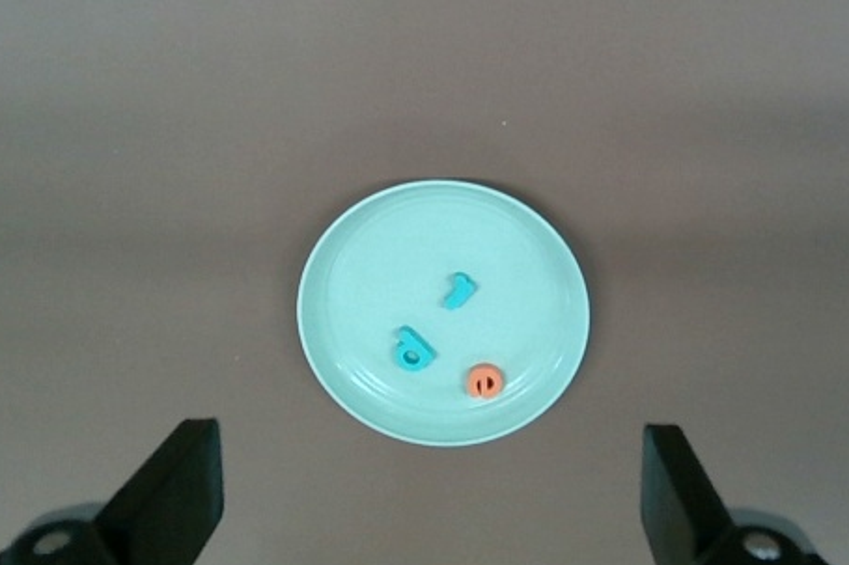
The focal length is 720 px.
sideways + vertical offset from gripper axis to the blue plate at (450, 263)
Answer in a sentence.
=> The sideways and vertical offset from the gripper's axis to the blue plate at (450, 263) is 1.0 cm left and 3.9 cm down.
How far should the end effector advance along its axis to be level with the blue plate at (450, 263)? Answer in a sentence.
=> The fingertips would draw level with the blue plate at (450, 263) after a forward move of 33.5 cm.
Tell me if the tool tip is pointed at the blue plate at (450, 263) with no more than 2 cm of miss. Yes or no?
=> No
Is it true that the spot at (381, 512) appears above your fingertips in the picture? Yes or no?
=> No.
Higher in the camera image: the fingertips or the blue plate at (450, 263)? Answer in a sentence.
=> In the camera image, the blue plate at (450, 263) appears higher than the fingertips.
